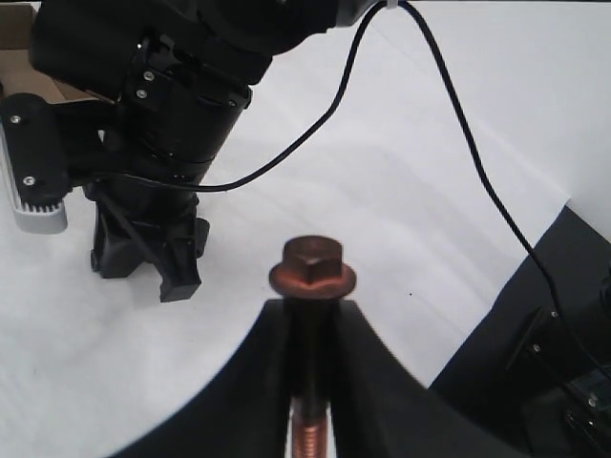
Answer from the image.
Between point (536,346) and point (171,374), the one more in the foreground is point (171,374).
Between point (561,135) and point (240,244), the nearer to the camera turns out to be point (240,244).
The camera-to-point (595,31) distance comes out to 0.629 m.
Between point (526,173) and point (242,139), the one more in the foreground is point (242,139).
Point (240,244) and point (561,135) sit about 0.526 m from each other.
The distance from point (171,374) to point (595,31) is 0.661 m.
